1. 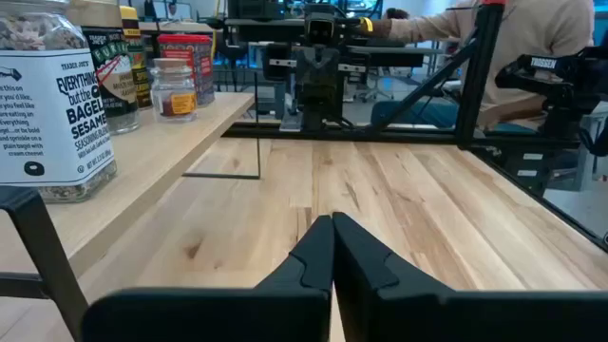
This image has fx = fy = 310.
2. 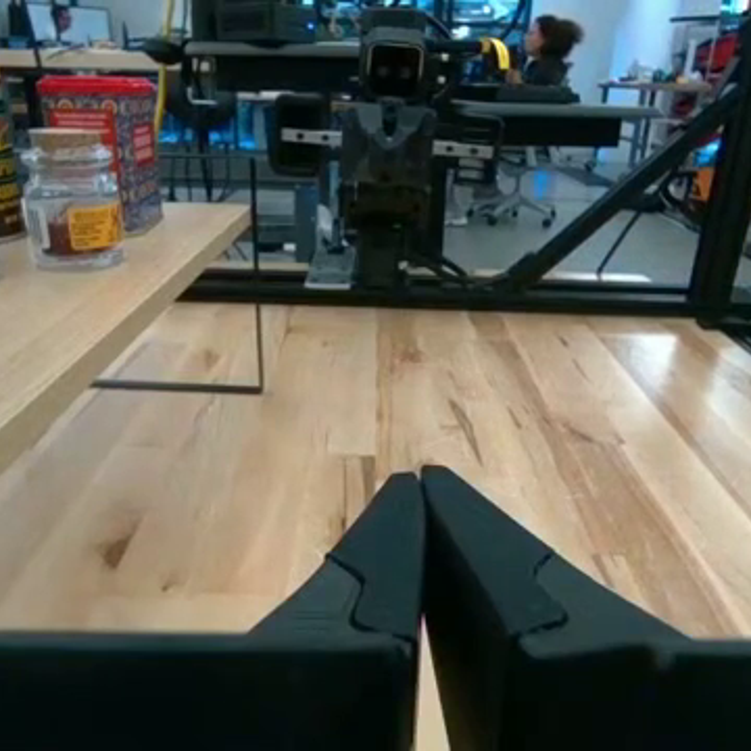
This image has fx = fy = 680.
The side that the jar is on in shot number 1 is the left.
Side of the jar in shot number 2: left.
